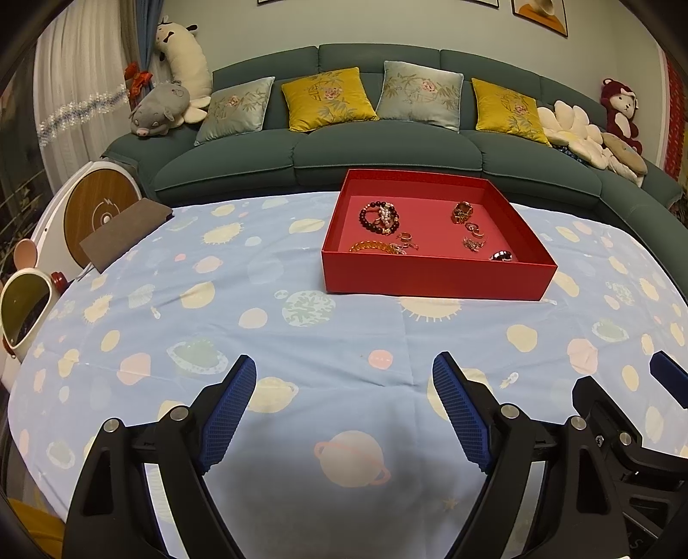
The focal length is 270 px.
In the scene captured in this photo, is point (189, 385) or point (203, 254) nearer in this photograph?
point (189, 385)

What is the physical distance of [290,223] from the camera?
14.90 inches

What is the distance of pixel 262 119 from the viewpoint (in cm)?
109.7

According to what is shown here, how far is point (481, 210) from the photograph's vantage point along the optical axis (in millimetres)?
388

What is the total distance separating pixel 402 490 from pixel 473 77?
173.1cm

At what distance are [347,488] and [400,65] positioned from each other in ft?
5.17

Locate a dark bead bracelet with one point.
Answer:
[370, 217]

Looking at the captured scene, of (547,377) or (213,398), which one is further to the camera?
(547,377)

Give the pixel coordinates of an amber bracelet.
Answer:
(372, 246)

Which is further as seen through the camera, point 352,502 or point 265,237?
point 265,237

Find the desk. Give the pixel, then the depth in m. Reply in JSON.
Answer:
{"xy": [301, 344], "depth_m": 0.222}

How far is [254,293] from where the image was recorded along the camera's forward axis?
271 millimetres

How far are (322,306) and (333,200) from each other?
0.24 m

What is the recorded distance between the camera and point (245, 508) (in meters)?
0.12

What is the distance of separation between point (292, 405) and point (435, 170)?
906 millimetres

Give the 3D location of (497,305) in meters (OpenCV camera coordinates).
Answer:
(0.154, 0.016, 0.239)

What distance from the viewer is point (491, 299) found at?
0.803 ft

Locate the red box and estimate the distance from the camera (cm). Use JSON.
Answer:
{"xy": [434, 280], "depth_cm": 23.7}

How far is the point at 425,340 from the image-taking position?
0.22 m

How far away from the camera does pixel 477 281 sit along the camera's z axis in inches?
9.12

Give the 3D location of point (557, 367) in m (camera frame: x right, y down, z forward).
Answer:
(0.192, 0.071, 0.178)
